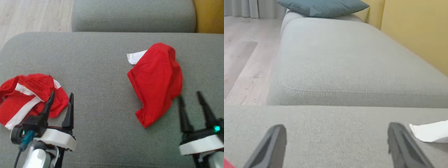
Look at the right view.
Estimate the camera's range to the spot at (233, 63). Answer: Roughly 1.77 m.
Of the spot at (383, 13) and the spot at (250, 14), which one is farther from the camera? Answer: The spot at (250, 14) sits farther back.
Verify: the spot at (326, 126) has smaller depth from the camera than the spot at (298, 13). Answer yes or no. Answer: yes
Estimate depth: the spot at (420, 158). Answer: 0.08 m from the camera.
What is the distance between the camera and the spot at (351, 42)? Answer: 1.03 m.
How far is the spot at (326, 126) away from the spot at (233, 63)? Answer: About 1.54 m, straight-line.
